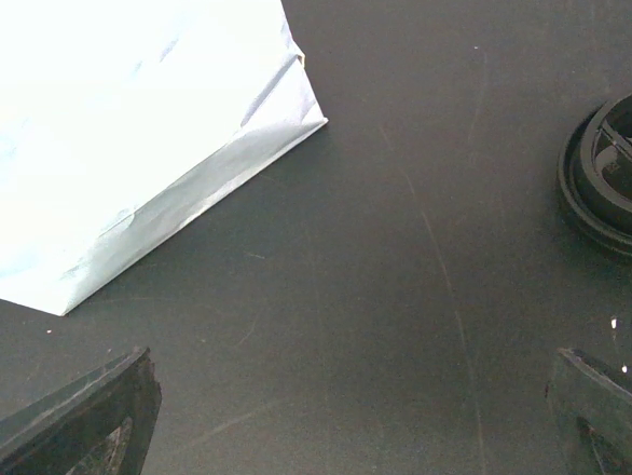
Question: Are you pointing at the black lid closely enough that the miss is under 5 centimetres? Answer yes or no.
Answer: no

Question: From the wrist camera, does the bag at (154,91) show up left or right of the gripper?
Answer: left

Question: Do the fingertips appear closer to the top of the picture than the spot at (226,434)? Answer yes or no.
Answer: yes

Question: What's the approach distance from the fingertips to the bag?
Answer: ~11.9 centimetres

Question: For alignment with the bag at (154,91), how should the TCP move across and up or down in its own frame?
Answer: left 8.7 centimetres, up 4.5 centimetres

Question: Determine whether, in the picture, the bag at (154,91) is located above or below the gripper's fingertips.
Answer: above

